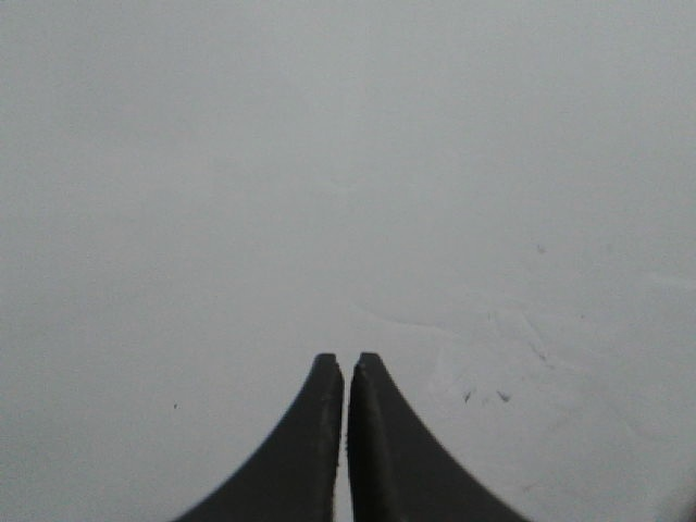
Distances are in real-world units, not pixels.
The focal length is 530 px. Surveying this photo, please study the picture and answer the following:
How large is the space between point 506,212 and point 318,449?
8.02 inches

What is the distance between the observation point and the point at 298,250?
0.269 meters

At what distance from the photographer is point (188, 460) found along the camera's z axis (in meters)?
0.281

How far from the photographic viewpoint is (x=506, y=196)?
25.8 centimetres

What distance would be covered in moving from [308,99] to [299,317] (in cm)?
11.0

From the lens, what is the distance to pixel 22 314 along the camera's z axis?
28.1 centimetres

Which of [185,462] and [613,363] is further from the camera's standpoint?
[185,462]

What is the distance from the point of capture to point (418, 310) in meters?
0.267

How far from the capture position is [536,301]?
0.858 ft

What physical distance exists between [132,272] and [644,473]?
0.898 feet

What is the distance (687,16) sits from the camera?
0.839 ft

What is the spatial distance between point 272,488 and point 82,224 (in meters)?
0.253

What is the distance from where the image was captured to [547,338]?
0.263 m

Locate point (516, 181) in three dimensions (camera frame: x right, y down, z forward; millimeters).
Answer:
(80, -28, 257)

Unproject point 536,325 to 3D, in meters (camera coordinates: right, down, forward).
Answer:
(0.092, 0.042, 0.262)

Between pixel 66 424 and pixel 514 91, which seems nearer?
pixel 514 91

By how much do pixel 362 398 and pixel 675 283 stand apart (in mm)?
223

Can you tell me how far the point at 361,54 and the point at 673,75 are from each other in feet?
0.479

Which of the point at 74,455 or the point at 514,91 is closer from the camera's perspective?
the point at 514,91

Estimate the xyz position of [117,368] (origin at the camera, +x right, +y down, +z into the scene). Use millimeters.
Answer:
(-119, 66, 279)

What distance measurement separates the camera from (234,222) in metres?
0.271
